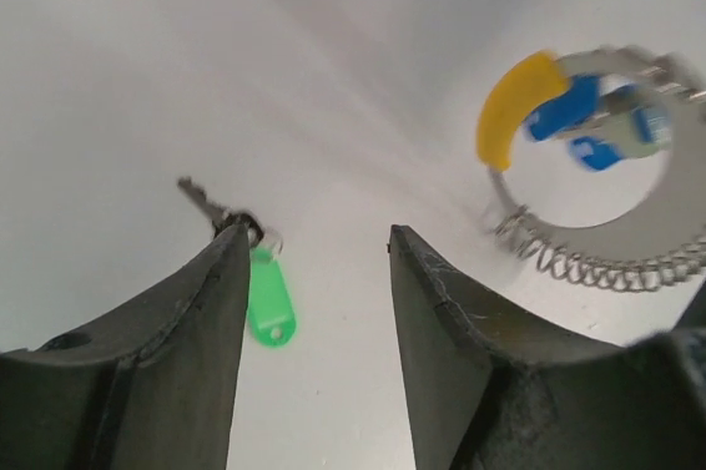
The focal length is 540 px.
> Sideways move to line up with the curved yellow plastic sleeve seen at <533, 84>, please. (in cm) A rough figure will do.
Right 7 centimetres
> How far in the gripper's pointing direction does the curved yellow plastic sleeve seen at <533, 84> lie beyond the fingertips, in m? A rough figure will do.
0.06 metres
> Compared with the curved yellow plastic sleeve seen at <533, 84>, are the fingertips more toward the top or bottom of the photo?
Bottom
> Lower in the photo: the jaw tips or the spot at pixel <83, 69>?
The jaw tips
